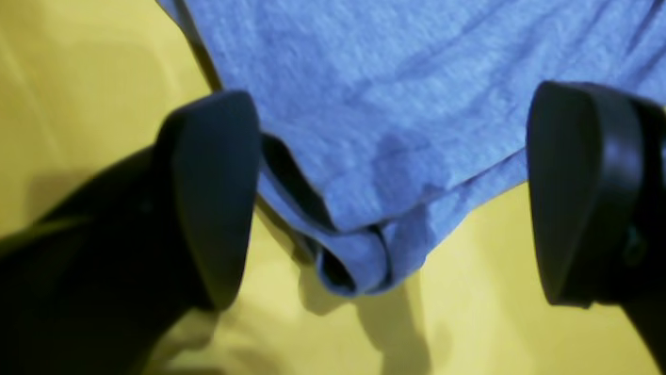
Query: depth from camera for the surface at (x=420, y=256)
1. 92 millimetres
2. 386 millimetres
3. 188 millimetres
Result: 3
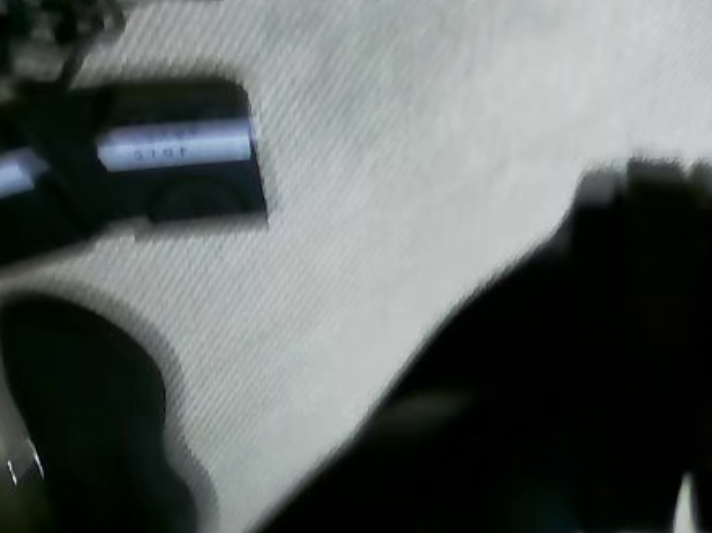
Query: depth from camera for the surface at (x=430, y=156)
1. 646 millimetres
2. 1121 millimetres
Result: 1
